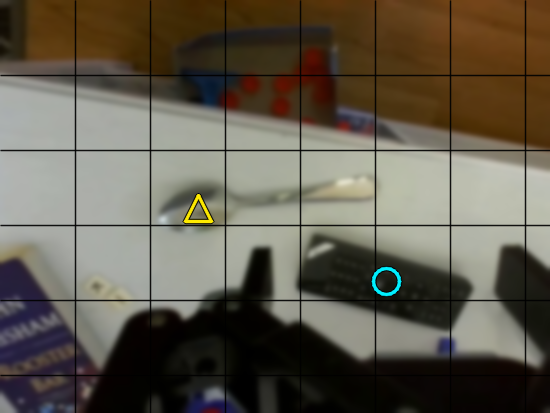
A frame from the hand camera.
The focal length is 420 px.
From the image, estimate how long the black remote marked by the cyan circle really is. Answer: About 15.8 centimetres.
